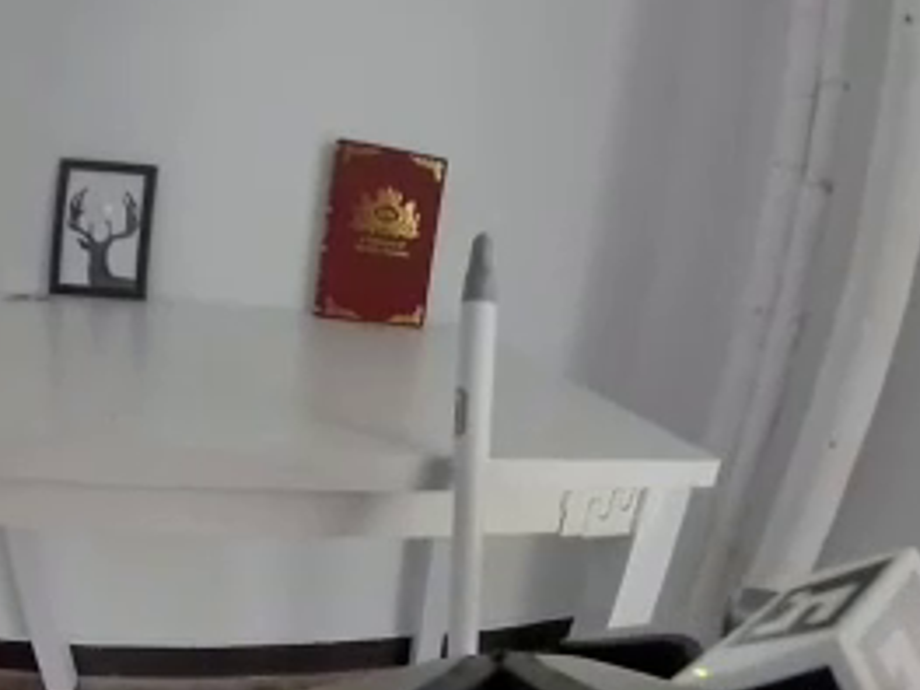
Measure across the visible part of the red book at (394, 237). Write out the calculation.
Real size ≈ 17.3 cm
Endpoints: (324, 227), (435, 243)
Apparent size = √((435 - 324)² + (243 - 227)²) = 112 px
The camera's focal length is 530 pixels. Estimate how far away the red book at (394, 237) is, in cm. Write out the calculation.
Distance = focal length · real size / apparent size = 530 · 17.3 / 112 = 81.9 cm
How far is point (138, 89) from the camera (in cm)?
63.0
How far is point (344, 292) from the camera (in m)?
0.794
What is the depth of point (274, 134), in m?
0.721
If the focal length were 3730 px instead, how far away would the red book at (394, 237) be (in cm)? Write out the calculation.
Distance = focal length · real size / apparent size = 3730 · 17.3 / 112 = 576.2 cm
